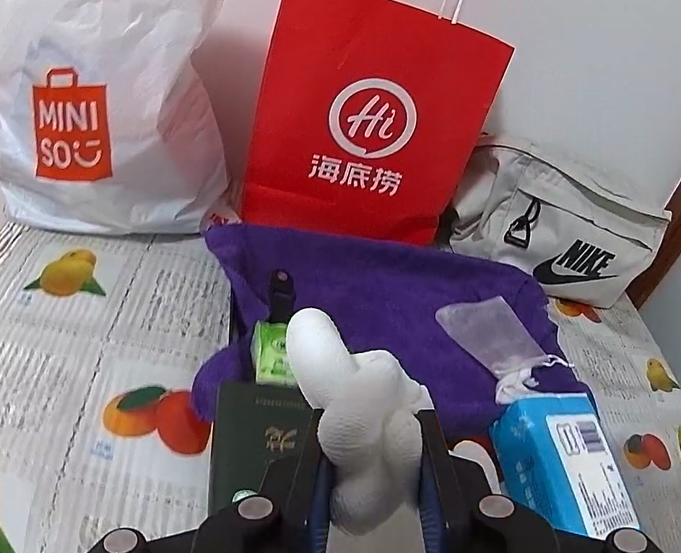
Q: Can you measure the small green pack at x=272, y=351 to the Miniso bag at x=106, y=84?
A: About 253 mm.
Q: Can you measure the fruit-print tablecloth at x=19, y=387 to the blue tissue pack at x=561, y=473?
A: About 419 mm.
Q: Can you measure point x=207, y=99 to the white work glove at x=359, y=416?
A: About 384 mm.
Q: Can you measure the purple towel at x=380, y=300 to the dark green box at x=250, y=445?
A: About 247 mm.
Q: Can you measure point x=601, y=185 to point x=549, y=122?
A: About 121 mm.
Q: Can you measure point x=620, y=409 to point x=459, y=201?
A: About 321 mm.
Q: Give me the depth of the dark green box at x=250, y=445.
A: Roughly 237 mm from the viewpoint.
